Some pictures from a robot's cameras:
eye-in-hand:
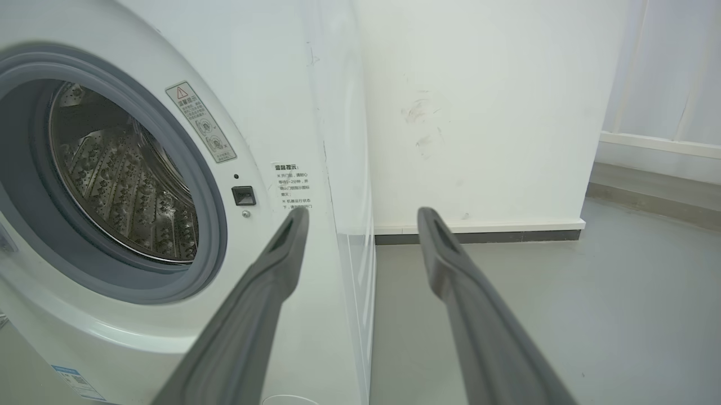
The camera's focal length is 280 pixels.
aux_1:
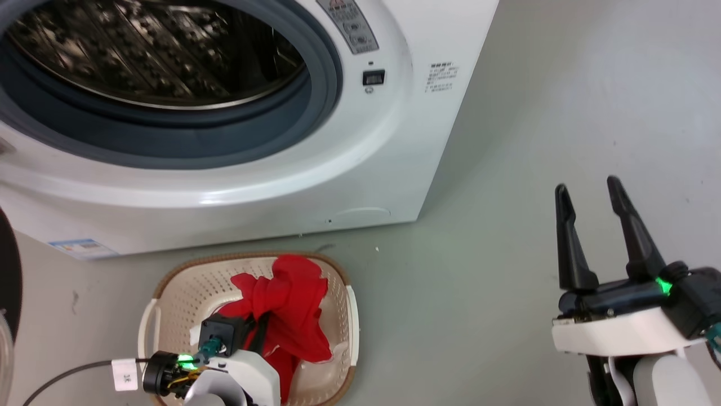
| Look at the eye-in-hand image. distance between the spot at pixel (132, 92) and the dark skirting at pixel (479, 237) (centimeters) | 95.9 |
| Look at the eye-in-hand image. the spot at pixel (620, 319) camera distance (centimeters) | 64.3 |
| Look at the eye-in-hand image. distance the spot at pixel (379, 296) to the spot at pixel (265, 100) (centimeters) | 68.5 |
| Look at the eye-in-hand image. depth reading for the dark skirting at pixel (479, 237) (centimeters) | 94.8 |
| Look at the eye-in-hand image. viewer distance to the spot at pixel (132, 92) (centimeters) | 26.0 |
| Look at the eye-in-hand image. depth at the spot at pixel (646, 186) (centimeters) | 110.3 |
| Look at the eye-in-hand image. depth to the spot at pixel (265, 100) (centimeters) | 23.5 |
